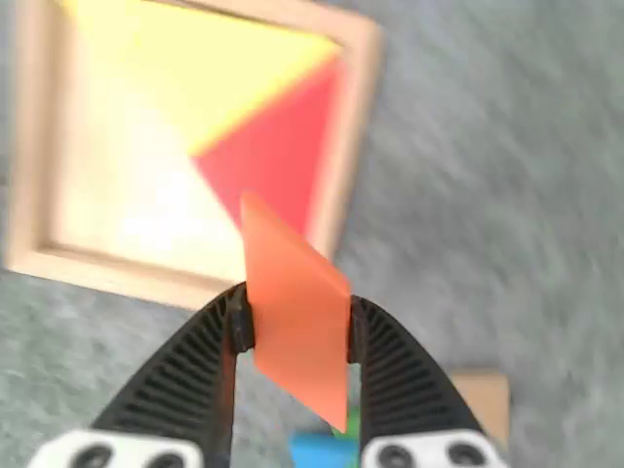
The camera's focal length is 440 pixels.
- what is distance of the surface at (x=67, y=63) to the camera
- 6.5 in
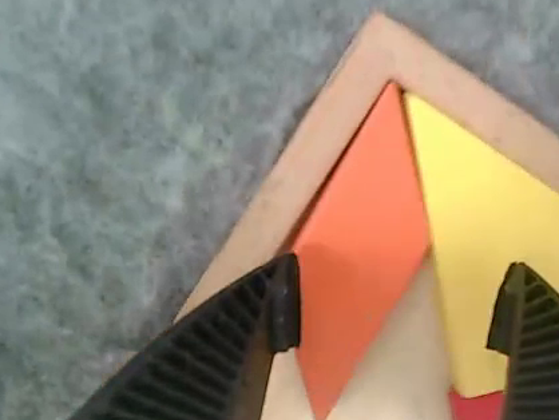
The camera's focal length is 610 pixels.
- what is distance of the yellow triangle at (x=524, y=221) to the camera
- 5.2 in
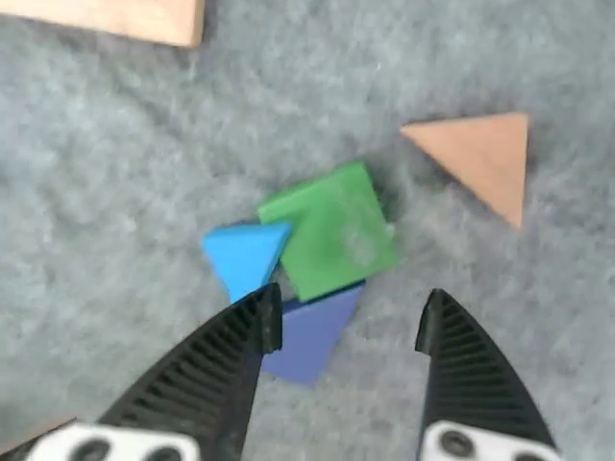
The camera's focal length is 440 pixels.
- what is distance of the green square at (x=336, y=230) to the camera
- 5.4 in
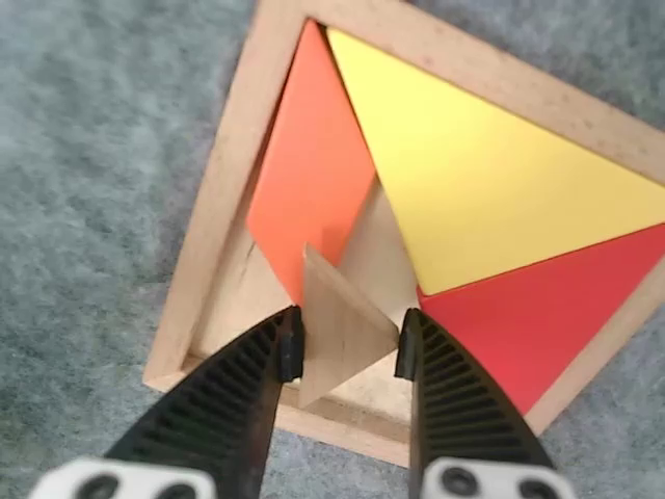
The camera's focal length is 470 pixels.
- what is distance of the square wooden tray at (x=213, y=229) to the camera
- 4.8 in
